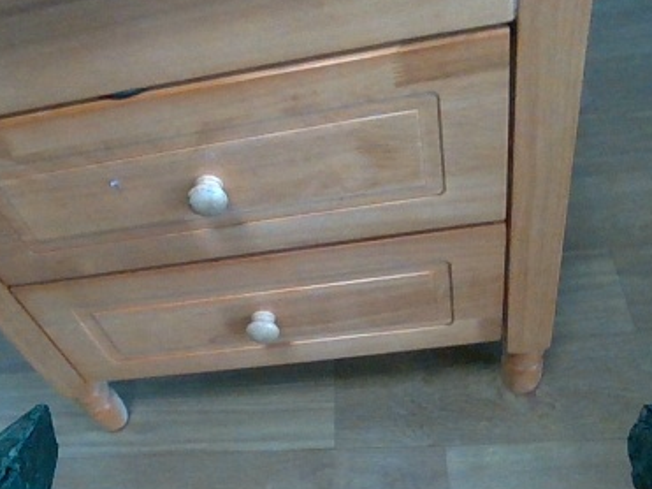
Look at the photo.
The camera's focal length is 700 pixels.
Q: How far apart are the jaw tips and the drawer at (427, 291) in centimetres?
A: ~43.6 centimeters
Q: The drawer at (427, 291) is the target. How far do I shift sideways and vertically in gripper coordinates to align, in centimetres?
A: right 10.8 centimeters, down 20.9 centimeters
